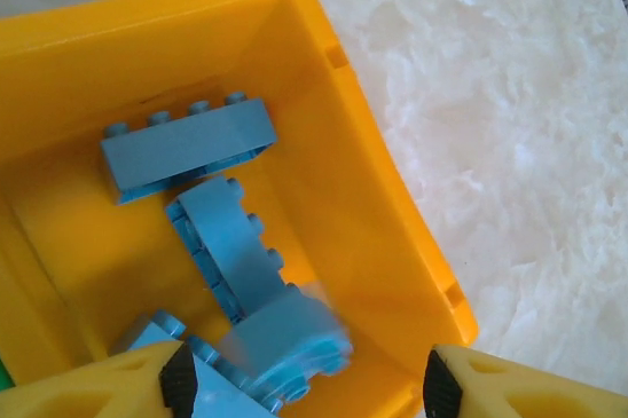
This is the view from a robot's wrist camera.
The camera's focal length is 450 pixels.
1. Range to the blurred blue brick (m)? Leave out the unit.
0.150
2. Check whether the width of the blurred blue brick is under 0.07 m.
Yes
